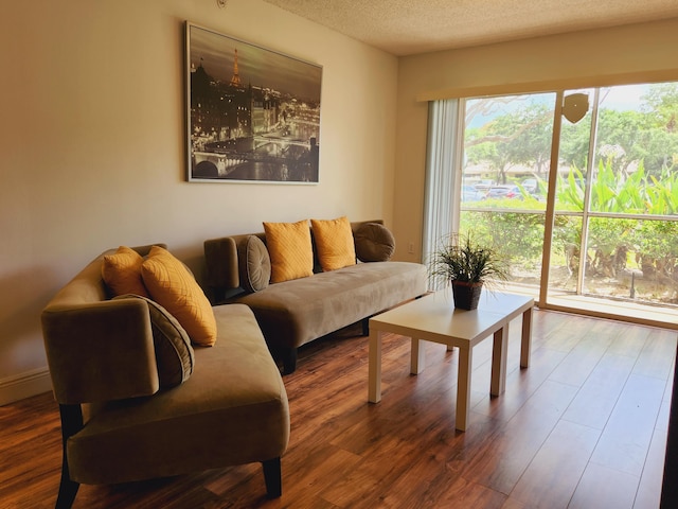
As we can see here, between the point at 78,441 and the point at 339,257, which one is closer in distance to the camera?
the point at 78,441

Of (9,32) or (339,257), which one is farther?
(339,257)

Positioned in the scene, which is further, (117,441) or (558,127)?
(558,127)

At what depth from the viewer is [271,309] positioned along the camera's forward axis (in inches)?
114

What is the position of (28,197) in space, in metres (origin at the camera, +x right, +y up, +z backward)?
(-1.57, 0.29, -2.48)

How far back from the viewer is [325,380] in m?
2.85

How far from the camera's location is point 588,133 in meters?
4.36

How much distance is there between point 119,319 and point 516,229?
13.7 ft

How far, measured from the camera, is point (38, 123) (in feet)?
8.14

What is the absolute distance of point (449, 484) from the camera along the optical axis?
6.19ft

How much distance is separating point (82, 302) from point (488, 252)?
2045 millimetres

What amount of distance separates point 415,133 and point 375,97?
0.58 m

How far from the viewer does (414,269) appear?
4133mm

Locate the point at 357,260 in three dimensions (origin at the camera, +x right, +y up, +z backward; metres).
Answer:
(0.17, -0.05, -4.50)

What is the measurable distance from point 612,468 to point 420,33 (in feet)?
12.2

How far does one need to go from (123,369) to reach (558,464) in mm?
1732

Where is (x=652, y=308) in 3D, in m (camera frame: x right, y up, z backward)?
(2.78, -0.47, -4.34)

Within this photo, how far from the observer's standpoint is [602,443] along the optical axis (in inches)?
86.2

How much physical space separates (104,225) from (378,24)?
280 centimetres

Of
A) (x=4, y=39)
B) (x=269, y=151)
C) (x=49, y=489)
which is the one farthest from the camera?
(x=269, y=151)

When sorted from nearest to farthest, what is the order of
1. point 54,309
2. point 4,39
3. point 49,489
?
point 54,309 → point 49,489 → point 4,39

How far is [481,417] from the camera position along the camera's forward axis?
2426mm

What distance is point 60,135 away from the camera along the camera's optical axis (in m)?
2.58
